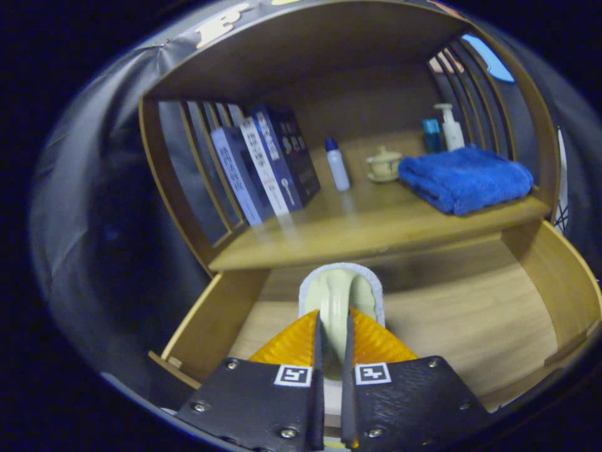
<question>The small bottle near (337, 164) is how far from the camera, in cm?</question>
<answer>Depth: 41.6 cm.</answer>
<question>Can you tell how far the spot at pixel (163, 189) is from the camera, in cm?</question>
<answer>About 25.3 cm from the camera.</answer>
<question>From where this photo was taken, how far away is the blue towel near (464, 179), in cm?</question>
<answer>18.8 cm.</answer>
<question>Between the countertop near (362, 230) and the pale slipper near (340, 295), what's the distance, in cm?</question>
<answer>Looks like 14.7 cm.</answer>
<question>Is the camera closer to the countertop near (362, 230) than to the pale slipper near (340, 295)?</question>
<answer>No.</answer>
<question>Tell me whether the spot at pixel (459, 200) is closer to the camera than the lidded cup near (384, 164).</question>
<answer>Yes.</answer>
